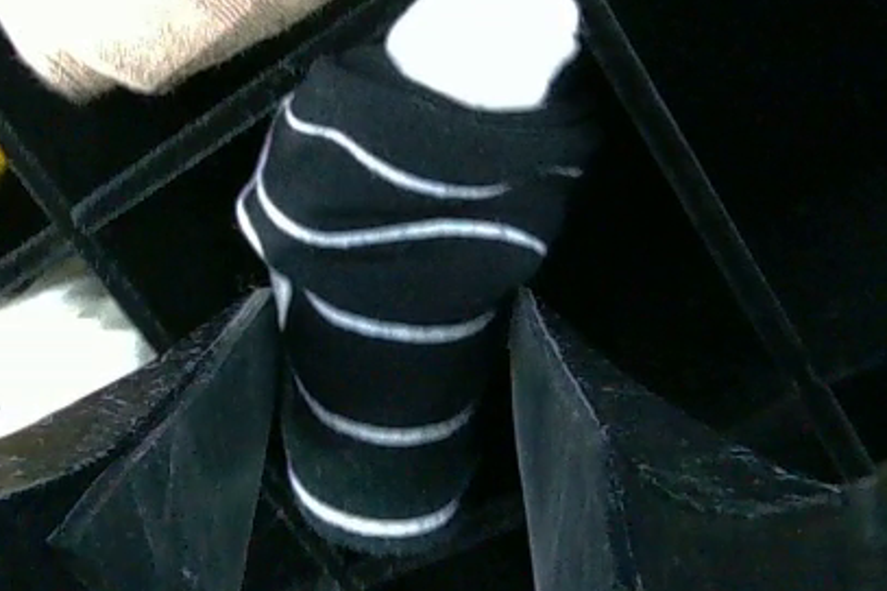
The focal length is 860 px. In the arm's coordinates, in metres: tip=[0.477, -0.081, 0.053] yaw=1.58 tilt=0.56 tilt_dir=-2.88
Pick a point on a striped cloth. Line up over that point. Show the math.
Striped cloth: at (397, 208)
Going straight down, the gripper lands at: (392, 315)
Offset right in the image ≈ 0.004 m
Offset up in the image ≈ 0.025 m
Image right, in the arm's axes = (cos(yaw), sin(yaw)) = (cos(1.58), sin(1.58)) = (-0.009, 1.000)
Image up, in the arm's axes = (-sin(yaw), cos(yaw)) = (-1.000, -0.009)
Move = offset right × image right + offset up × image up = 0.004 × (-0.009, 1.000) + 0.025 × (-1.000, -0.009) = (-0.025, 0.004) m
Target = tip + move = (0.477, -0.081) + (-0.025, 0.004) = (0.452, -0.077) m
Length of the move = √((-0.025)² + 0.004²) = 0.025 m
Lined up already (within 0.02 m)? 0.025 ≥ 0.02, so no
